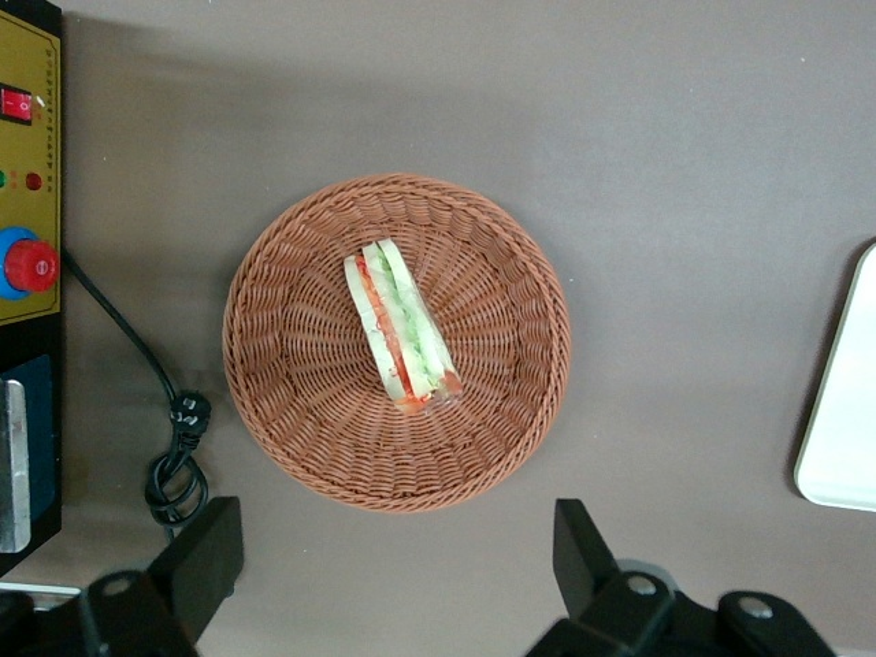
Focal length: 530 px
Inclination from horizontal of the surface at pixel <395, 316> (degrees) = 46
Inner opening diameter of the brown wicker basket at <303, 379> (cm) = 27.2
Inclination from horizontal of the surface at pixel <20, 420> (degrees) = 79
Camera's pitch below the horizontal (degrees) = 78
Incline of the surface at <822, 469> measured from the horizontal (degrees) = 2
